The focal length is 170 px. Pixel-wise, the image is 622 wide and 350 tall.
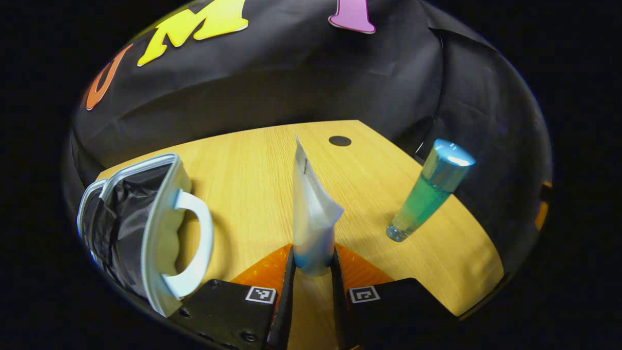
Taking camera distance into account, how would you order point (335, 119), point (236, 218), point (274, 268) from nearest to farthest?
point (274, 268) < point (236, 218) < point (335, 119)

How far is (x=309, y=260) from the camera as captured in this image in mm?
98

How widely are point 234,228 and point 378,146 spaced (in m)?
0.343

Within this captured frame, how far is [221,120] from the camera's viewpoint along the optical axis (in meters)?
0.363

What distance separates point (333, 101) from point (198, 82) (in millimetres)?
375

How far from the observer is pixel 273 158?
0.300m

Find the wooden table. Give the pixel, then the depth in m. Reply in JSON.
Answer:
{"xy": [255, 175], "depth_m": 0.259}

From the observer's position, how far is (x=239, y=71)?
287 mm

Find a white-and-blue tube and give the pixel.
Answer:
(310, 215)

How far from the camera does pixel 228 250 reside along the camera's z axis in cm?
15.3

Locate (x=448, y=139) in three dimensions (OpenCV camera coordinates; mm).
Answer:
(466, -139, 395)

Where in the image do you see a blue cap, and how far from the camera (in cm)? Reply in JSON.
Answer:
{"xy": [447, 164], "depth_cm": 8.5}

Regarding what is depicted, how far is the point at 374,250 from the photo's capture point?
0.513 feet

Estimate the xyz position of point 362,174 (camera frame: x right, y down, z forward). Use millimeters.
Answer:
(87, -1, 266)

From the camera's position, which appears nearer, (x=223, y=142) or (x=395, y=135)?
(x=223, y=142)

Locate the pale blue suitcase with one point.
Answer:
[142, 226]

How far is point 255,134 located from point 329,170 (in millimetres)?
230

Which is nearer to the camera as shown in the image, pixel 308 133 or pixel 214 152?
pixel 214 152

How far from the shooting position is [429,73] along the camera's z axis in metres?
0.345

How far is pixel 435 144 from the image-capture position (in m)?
0.097

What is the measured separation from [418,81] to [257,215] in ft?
2.082
